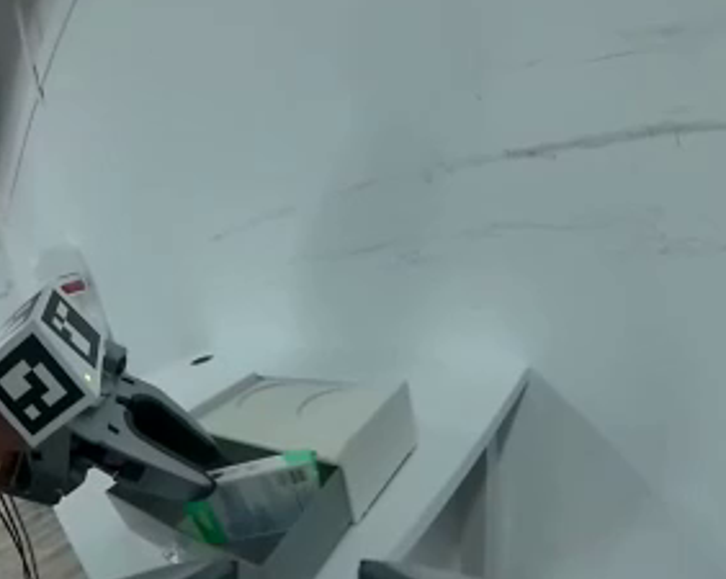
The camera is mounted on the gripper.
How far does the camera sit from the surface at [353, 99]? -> Roughly 24.1 inches.
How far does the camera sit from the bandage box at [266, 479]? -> Roughly 10.3 inches.
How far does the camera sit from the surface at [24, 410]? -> Roughly 6.7 inches.
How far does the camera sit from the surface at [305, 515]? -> Roughly 9.0 inches.
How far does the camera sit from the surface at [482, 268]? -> Roughly 22.2 inches.
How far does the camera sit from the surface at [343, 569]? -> Roughly 9.3 inches.
